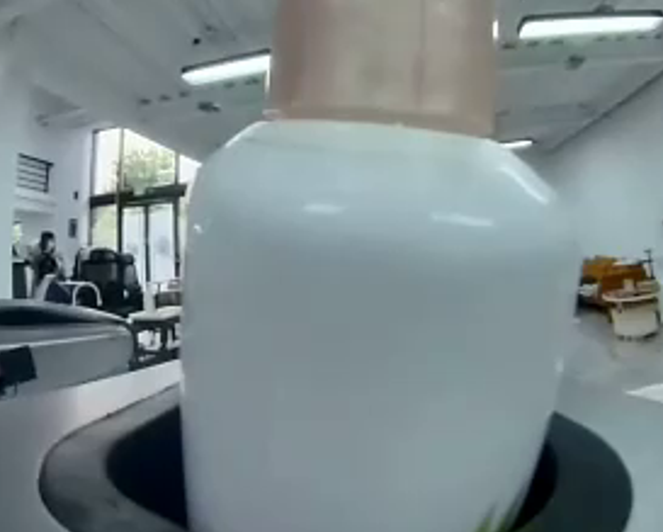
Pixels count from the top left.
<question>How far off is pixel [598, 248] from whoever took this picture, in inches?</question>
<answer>approximately 191 inches</answer>
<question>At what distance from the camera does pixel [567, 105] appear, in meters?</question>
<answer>approximately 4.22 meters</answer>
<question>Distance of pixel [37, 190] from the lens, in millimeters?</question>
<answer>approximately 6675 millimeters</answer>
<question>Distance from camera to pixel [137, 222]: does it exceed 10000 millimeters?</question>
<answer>no</answer>
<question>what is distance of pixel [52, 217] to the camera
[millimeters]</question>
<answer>approximately 6936 millimeters</answer>
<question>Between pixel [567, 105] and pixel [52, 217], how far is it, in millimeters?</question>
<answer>approximately 9863 millimeters</answer>
